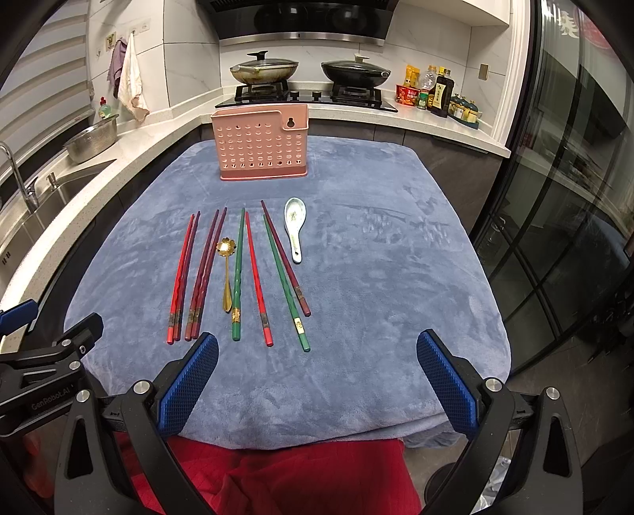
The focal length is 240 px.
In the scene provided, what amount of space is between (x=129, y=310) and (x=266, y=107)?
1.440ft

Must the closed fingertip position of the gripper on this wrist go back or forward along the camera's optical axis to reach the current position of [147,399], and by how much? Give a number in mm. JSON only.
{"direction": "back", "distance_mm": 70}

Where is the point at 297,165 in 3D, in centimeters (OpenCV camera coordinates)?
(-4.3, -20.6, 47.0)

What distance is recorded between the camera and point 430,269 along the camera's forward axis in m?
0.331

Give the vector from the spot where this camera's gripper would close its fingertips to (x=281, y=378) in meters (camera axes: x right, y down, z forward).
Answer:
(-0.038, 0.076, 0.097)

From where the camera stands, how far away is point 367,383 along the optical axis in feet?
0.737

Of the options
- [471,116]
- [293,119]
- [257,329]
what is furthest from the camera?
[471,116]

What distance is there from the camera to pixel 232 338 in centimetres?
25.1

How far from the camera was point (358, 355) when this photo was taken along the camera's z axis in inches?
9.70

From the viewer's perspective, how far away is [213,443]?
0.181 m

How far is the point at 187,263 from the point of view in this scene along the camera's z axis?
319 millimetres

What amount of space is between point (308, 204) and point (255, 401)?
32.1 centimetres

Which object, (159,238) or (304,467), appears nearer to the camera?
(304,467)

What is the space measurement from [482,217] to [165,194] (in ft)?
4.436

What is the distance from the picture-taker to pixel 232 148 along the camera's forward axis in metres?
0.421

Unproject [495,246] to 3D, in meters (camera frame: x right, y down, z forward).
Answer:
(0.911, -0.104, 1.027)

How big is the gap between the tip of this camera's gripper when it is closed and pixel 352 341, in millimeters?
140

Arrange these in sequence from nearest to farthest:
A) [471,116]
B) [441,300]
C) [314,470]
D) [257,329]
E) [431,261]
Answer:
[314,470], [257,329], [441,300], [431,261], [471,116]

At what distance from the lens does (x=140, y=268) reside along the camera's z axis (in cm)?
30.9

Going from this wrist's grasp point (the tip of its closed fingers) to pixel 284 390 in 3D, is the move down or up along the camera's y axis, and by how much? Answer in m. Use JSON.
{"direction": "down", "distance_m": 0.085}

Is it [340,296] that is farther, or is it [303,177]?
[303,177]

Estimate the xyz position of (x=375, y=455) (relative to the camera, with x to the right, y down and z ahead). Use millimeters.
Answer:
(57, 190, 188)

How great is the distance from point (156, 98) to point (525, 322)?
180.9 cm

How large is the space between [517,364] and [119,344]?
1.282 m

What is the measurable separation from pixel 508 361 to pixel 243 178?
56.2 cm

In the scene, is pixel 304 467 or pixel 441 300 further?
pixel 441 300

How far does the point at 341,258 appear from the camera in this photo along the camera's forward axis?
338mm
